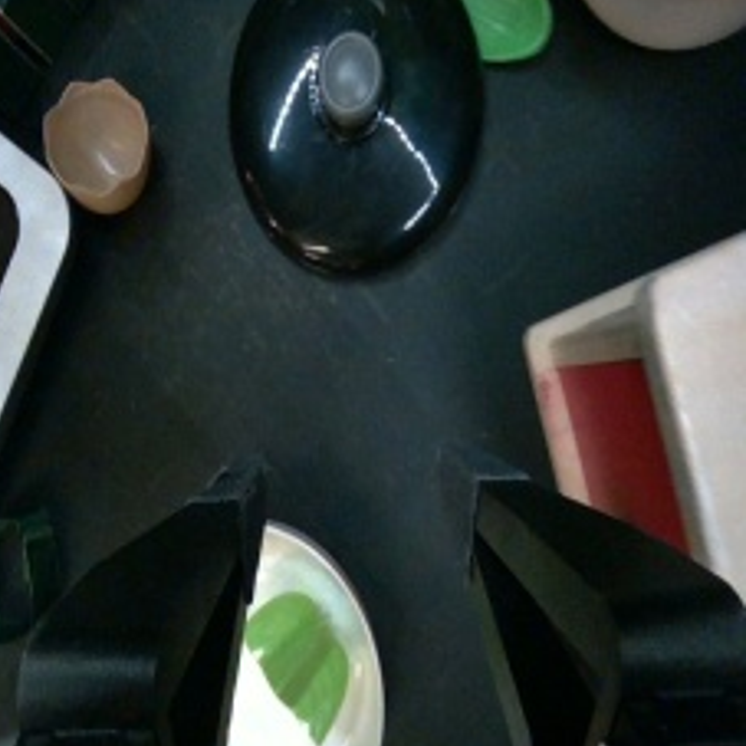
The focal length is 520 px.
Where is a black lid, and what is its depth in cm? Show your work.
Location: (356, 116)
Endpoints: (231, 133), (478, 133)
Size in pixels = 478 - 231 = 247 px
Real size ≈ 11.6 cm
Depth = focal length × real size / size in pixels = 520 × 11.6 / 247 = 24.4 cm
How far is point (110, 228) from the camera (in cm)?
26.2
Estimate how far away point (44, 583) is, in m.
0.26
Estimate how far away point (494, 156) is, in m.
0.24
